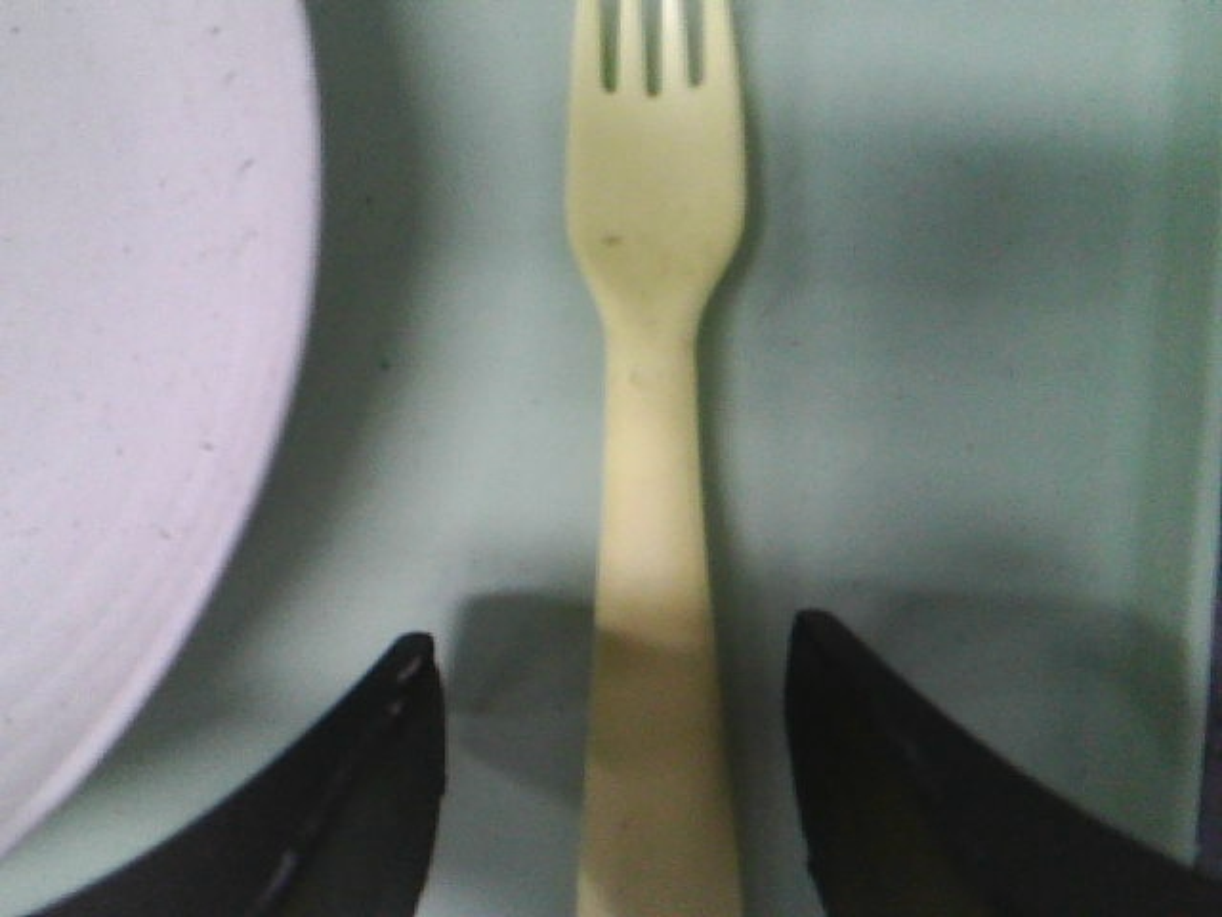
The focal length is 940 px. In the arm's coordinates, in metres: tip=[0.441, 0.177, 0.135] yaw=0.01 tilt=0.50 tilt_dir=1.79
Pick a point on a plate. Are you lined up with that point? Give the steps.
Plate: pixel (136, 362)
Going straight down, the gripper lands at: (634, 687)
Error right in the picture ≈ -0.072 m
Error up in the picture ≈ 0.047 m
Picture right, in the arm's axes = (cos(yaw), sin(yaw)) = (cos(0.01), sin(0.01)) = (1.000, 0.010)
Picture up, in the arm's axes = (-sin(yaw), cos(yaw)) = (-0.010, 1.000)
Move = error right · picture right + error up · picture up = -0.072 · (1.000, 0.010) + 0.047 · (-0.010, 1.000) = (-0.072, 0.046) m
Target = tip + move = (0.441, 0.177) + (-0.072, 0.046) = (0.369, 0.223) m
Length of the move = √((-0.072)² + 0.046²) = 0.085 m
Lined up (within 0.02 m)? 0.085 ≥ 0.02, so no
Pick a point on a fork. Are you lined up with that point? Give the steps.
Fork: pixel (657, 478)
Going straight down, the gripper lands at: (634, 687)
Error right in the picture ≈ 0.004 m
Error up in the picture ≈ 0.027 m
Picture right, in the arm's axes = (cos(yaw), sin(yaw)) = (cos(0.01), sin(0.01)) = (1.000, 0.010)
Picture up, in the arm's axes = (-sin(yaw), cos(yaw)) = (-0.010, 1.000)
Move = error right · picture right + error up · picture up = 0.004 · (1.000, 0.010) + 0.027 · (-0.010, 1.000) = (0.004, 0.027) m
Target = tip + move = (0.441, 0.177) + (0.004, 0.027) = (0.445, 0.204) m
Length of the move = √(0.004² + 0.027²) = 0.027 m
Lined up (within 0.02 m)? 0.027 ≥ 0.02, so no
